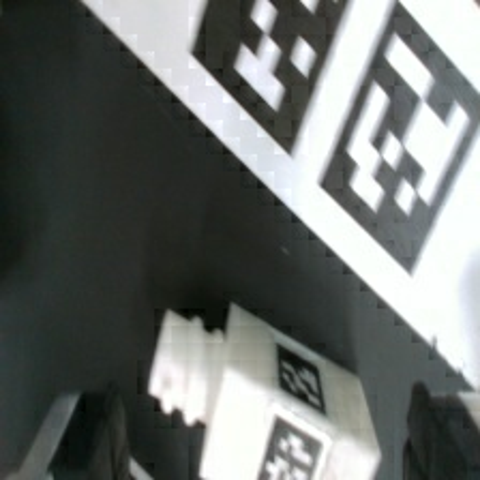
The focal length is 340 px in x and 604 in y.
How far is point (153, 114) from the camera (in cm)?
13.8
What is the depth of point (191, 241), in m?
0.148
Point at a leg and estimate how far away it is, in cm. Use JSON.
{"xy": [253, 403], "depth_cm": 12.8}
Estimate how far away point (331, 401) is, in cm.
13.9
